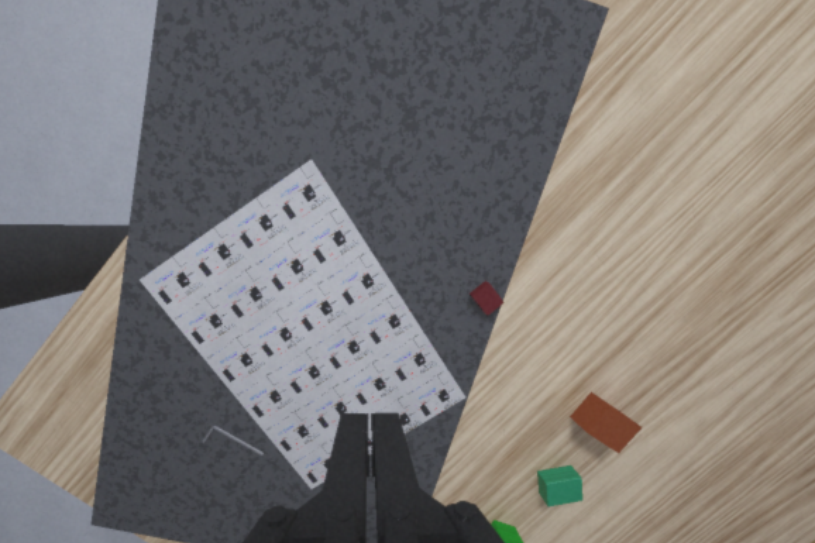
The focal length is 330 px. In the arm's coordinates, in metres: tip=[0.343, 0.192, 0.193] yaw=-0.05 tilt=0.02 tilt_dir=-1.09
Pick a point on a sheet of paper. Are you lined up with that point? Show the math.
Sheet of paper: pixel (302, 322)
Going straight down, the gripper lands at: (365, 300)
Error right in the image ≈ -0.066 m
Error up in the image ≈ -0.022 m
Image right, in the arm's axes = (cos(yaw), sin(yaw)) = (cos(-0.05), sin(-0.05)) = (0.999, -0.050)
Image up, in the arm's axes = (-sin(yaw), cos(yaw)) = (0.050, 0.999)
Move = error right × image right + error up × image up = -0.066 × (0.999, -0.050) + (-0.022) × (0.050, 0.999) = (-0.067, -0.019) m
Target = tip + move = (0.343, 0.192) + (-0.067, -0.019) = (0.276, 0.173) m
Distance to move = √((-0.067)² + (-0.019)²) = 0.070 m
Lined up (within 0.02 m)? 0.070 ≥ 0.02, so no
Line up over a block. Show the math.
Block: pixel (487, 298)
Going straight down, the gripper lands at: (365, 300)
Error right in the image ≈ 0.123 m
Error up in the image ≈ 0.002 m
Image right, in the arm's axes = (cos(yaw), sin(yaw)) = (cos(-0.05), sin(-0.05)) = (0.999, -0.050)
Image up, in the arm's axes = (-sin(yaw), cos(yaw)) = (0.050, 0.999)
Move = error right × image right + error up × image up = 0.123 × (0.999, -0.050) + 0.002 × (0.050, 0.999) = (0.123, -0.004) m
Target = tip + move = (0.343, 0.192) + (0.123, -0.004) = (0.466, 0.188) m
Distance to move = √(0.123² + (-0.004)²) = 0.123 m
Lined up before moving (within 0.02 m)? 0.123 ≥ 0.02, so no
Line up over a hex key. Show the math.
Hex key: pixel (230, 437)
Going straight down, the gripper lands at: (365, 300)
Error right in the image ≈ -0.152 m
Error up in the image ≈ -0.153 m
Image right, in the arm's axes = (cos(yaw), sin(yaw)) = (cos(-0.05), sin(-0.05)) = (0.999, -0.050)
Image up, in the arm's axes = (-sin(yaw), cos(yaw)) = (0.050, 0.999)
Move = error right × image right + error up × image up = -0.152 × (0.999, -0.050) + (-0.153) × (0.050, 0.999) = (-0.159, -0.145) m
Target = tip + move = (0.343, 0.192) + (-0.159, -0.145) = (0.184, 0.047) m
Distance to move = √((-0.159)² + (-0.145)²) = 0.215 m
Lined up before moving (within 0.02 m)? 0.215 ≥ 0.02, so no
